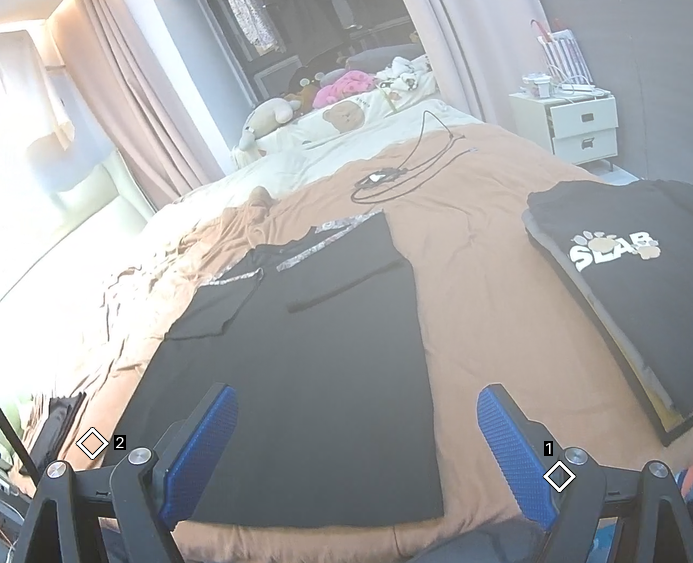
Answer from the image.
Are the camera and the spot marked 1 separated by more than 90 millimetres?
nope

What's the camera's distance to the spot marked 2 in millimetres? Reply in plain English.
The spot marked 2 appears at a camera distance of 531 millimetres.

